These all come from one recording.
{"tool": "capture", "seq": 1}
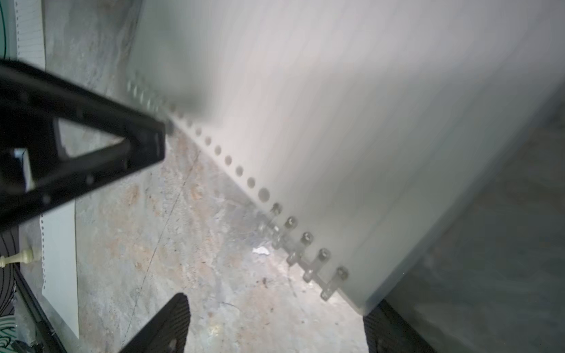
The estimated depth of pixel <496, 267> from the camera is 8.2 cm.
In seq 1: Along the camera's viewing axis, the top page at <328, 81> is 9.8 cm out.
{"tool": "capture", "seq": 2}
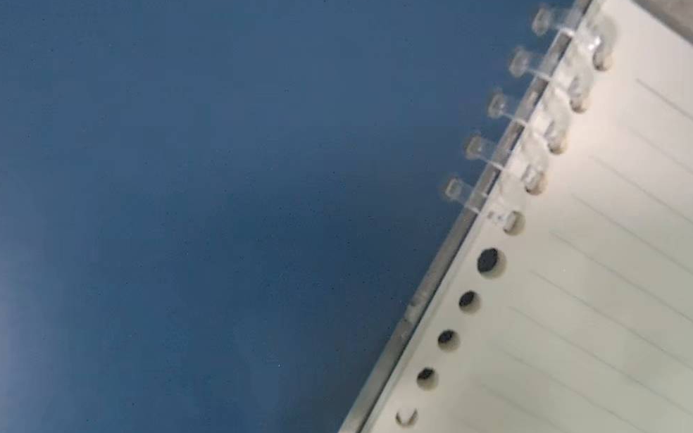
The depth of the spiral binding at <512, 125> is 10.4 cm.
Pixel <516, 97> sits 10.3 cm from the camera.
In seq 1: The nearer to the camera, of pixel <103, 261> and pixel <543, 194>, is pixel <543, 194>.
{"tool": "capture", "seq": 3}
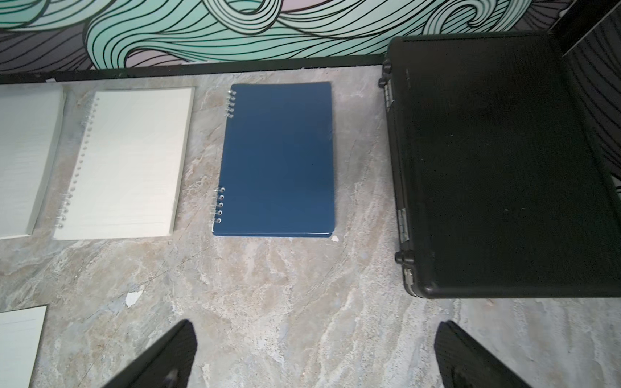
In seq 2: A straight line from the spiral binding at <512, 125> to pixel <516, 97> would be 0.6 cm long.
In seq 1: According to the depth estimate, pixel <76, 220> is 26.3 cm from the camera.
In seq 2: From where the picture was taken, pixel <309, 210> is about 10.8 cm away.
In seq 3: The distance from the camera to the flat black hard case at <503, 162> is 26.1 cm.
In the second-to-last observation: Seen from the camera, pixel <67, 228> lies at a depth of 10.6 cm.
